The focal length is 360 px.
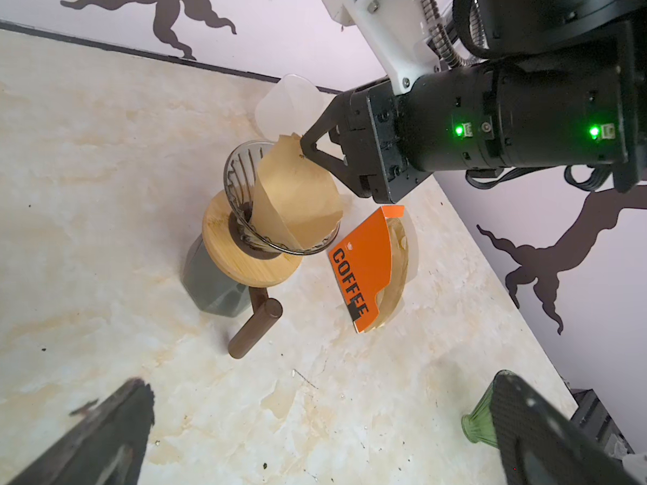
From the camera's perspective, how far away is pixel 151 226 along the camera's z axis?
1.324ft

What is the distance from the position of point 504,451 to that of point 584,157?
0.422 ft

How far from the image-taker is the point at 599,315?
2.326ft

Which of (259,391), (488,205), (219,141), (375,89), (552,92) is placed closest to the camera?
(552,92)

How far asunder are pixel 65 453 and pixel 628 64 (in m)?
0.208

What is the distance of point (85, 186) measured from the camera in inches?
15.06

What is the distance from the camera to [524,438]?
3.45 inches

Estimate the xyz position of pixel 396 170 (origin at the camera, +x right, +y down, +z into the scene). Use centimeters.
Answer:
(4.4, -4.2, 21.6)

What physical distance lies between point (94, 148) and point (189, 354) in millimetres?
247

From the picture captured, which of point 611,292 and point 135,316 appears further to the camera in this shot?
point 611,292

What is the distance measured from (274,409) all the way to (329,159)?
0.253m

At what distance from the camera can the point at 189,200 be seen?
0.445m

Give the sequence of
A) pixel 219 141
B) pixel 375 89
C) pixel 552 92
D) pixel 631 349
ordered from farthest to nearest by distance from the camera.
pixel 631 349 > pixel 219 141 > pixel 375 89 > pixel 552 92

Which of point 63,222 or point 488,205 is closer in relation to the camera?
point 63,222

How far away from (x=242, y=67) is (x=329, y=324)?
48.7 centimetres

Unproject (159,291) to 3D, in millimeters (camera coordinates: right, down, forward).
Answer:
(-167, 45, 377)

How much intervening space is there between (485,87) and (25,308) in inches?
14.93

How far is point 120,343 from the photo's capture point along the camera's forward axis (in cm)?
33.8

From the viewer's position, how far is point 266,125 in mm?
567

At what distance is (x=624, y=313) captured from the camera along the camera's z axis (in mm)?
680

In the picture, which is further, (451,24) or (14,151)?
(14,151)

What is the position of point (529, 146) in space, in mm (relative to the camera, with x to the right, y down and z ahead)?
(100, -44, 171)

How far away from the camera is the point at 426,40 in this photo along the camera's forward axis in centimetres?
20.7
